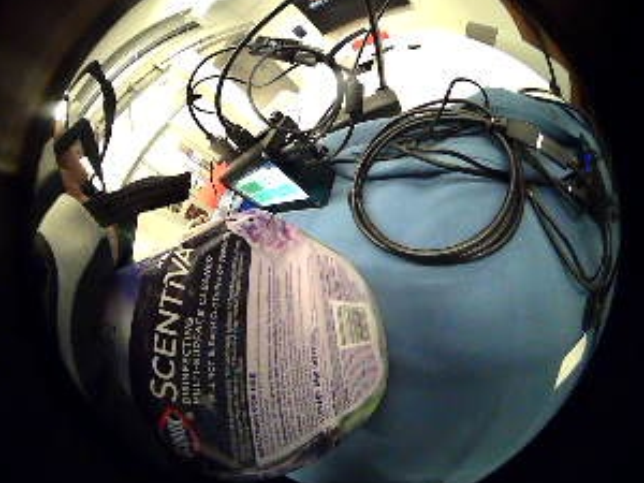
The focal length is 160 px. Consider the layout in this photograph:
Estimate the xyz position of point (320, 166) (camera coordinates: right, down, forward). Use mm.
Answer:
(-2, -95, 192)

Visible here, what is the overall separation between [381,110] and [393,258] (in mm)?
220

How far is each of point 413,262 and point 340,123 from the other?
249mm

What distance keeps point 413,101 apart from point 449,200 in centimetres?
18.6

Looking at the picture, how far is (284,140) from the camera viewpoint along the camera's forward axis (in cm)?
15.0

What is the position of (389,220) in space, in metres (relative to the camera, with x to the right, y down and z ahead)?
(0.059, -0.018, 0.135)

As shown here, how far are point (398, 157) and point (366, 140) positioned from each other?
0.06 meters

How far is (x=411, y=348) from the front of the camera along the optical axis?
0.294 ft

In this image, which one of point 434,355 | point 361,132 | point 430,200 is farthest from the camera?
point 361,132

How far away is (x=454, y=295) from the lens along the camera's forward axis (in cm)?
8.5

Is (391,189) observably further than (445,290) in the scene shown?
Yes

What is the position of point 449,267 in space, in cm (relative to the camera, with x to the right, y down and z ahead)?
(8.7, 1.9, 9.2)

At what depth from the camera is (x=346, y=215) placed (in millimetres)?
170

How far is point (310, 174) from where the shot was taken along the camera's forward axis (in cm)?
18.0

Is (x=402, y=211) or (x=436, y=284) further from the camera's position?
(x=402, y=211)

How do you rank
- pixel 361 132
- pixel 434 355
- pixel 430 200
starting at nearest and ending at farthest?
1. pixel 434 355
2. pixel 430 200
3. pixel 361 132

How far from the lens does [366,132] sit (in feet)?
0.58

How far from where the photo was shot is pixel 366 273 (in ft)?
0.43

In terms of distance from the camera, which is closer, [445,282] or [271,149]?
[445,282]

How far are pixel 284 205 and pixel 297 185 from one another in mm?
59

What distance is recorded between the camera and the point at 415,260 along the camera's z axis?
0.11 meters

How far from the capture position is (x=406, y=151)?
0.12 meters
